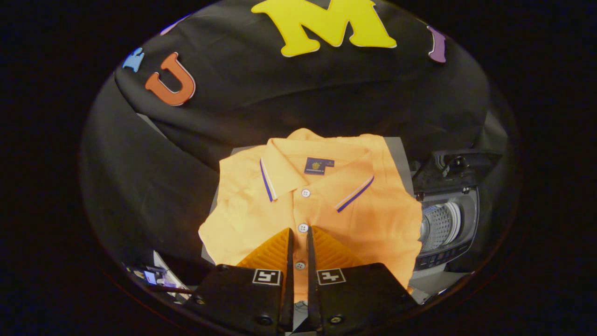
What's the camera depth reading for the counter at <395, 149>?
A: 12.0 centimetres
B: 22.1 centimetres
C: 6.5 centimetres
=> B
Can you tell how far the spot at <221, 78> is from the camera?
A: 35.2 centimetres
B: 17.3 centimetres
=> A
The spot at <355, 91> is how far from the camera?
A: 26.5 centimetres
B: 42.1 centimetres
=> B
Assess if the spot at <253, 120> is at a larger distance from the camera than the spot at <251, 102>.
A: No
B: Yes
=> B
